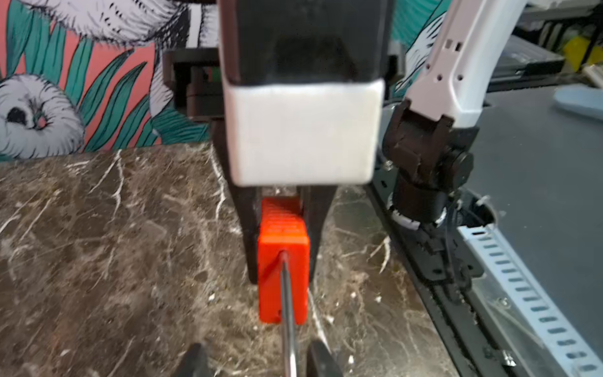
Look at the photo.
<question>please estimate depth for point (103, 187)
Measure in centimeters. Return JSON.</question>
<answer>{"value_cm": 50.2}</answer>
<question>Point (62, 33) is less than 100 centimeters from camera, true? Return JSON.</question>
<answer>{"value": true}</answer>
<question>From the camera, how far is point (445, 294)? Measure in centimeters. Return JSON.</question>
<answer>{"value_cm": 39.7}</answer>
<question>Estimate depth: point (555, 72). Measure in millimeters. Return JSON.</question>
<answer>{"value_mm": 847}</answer>
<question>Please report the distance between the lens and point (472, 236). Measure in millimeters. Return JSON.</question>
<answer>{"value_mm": 456}</answer>
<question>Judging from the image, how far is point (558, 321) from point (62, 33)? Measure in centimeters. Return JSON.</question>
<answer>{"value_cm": 77.0}</answer>
